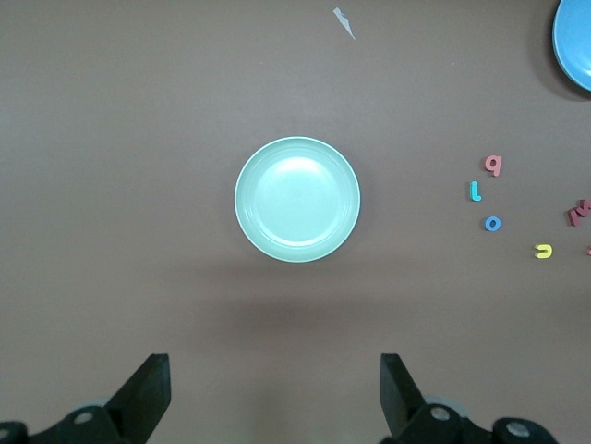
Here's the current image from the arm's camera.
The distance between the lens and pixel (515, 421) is 0.098 metres.
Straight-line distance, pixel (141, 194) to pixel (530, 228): 0.647 metres.
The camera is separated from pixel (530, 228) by 0.593 metres.
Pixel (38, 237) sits 0.593 metres from the camera.
